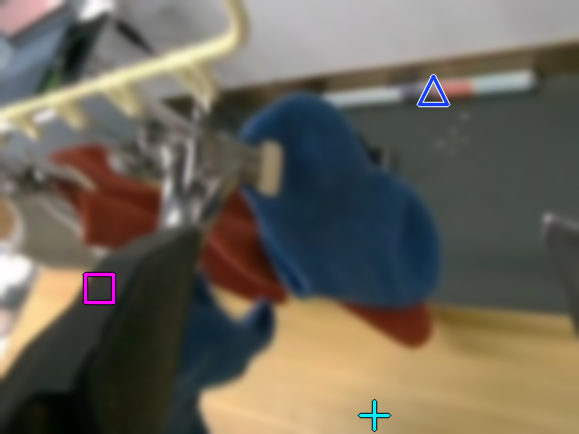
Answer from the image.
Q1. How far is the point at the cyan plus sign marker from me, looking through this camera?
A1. 36.4 centimetres

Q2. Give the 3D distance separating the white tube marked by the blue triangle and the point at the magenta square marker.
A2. 126.3 centimetres

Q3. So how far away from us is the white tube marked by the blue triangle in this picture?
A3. 122.4 centimetres

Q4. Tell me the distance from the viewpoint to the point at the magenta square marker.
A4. 7.5 centimetres

